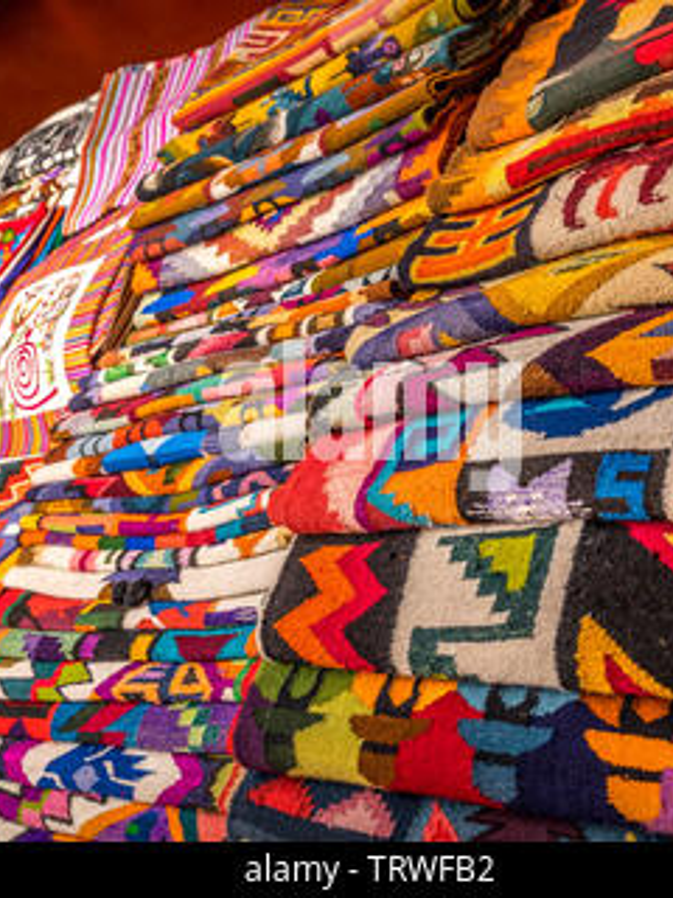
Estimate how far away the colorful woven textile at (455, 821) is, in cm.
49.0
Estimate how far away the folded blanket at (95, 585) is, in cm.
70.8
